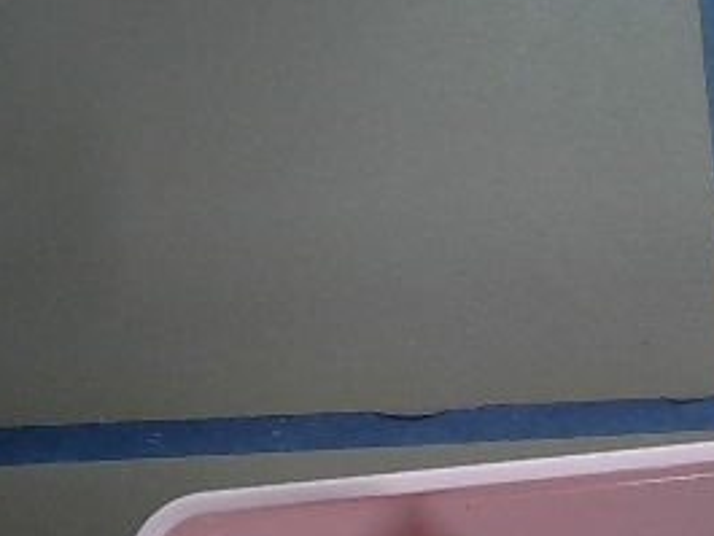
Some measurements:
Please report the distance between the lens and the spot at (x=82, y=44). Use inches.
13.9 inches
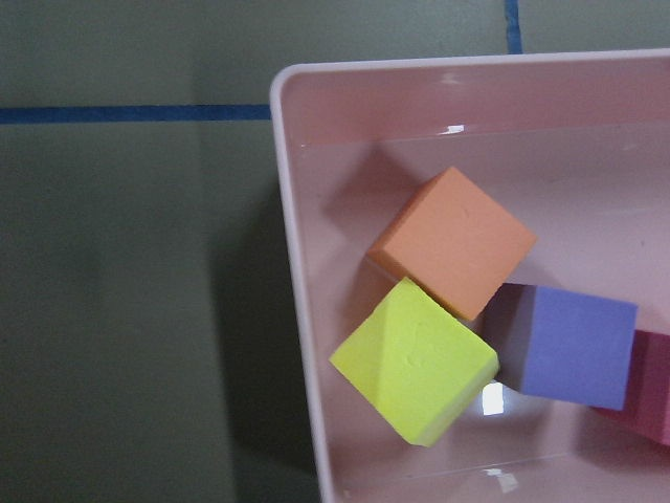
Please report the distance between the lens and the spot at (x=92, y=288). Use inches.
12.6 inches
